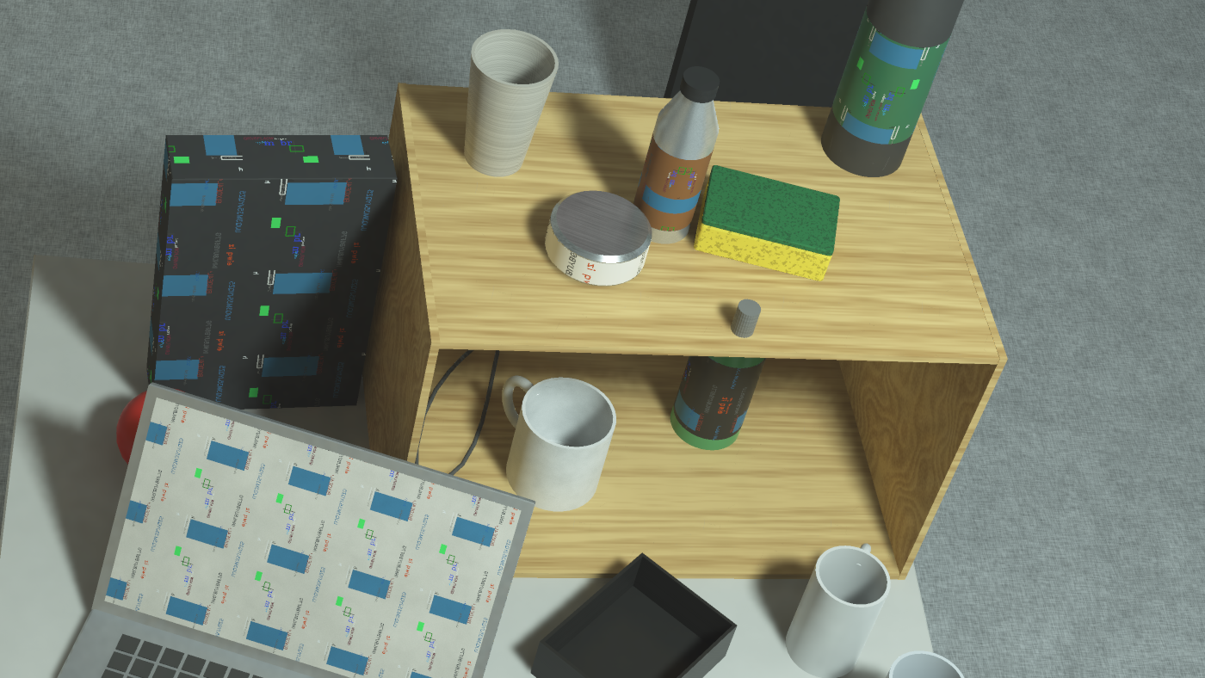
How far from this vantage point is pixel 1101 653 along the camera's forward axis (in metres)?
3.033

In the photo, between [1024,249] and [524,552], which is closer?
[524,552]

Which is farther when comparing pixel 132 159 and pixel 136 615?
pixel 132 159

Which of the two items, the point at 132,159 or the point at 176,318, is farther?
the point at 132,159

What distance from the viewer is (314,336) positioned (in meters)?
2.097

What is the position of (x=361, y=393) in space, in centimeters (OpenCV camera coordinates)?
(-22.6, 5.1, 219.1)

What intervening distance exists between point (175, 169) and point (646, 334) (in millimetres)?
414

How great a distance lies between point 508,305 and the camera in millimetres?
1880

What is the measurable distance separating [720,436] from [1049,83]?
1.847m

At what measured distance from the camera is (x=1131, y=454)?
3.298m

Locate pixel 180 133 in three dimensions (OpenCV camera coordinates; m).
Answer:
(-0.610, -0.296, 3.372)

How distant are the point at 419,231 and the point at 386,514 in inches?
9.19

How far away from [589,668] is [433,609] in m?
0.171

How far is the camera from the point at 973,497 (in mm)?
3180

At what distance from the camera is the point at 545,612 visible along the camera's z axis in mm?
2055

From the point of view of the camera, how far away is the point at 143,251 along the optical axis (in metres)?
3.196

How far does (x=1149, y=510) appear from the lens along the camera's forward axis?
3229 mm

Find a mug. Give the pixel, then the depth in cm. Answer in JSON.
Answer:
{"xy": [837, 611], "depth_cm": 200.0}

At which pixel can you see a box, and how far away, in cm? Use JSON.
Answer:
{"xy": [268, 266], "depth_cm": 201.8}
